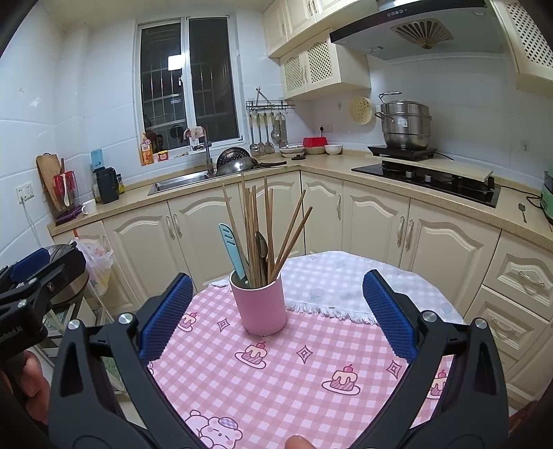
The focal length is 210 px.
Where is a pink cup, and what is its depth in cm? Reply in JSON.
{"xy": [262, 307], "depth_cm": 30.0}
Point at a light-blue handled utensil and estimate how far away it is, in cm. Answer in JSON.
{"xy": [227, 234], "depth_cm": 34.7}
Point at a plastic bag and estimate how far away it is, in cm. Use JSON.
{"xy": [99, 259], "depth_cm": 83.2}
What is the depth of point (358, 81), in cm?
119.9
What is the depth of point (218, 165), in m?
1.49
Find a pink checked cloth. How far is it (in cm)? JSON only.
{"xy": [277, 393], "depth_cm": 21.7}
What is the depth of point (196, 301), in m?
0.41
